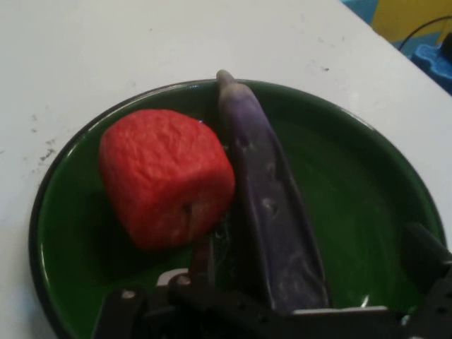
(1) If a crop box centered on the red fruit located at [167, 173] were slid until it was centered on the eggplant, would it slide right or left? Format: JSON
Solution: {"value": "right"}
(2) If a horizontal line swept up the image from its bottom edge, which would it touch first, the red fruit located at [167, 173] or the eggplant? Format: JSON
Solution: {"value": "the eggplant"}
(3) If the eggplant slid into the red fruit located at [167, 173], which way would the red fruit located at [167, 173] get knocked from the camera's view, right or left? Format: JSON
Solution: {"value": "left"}
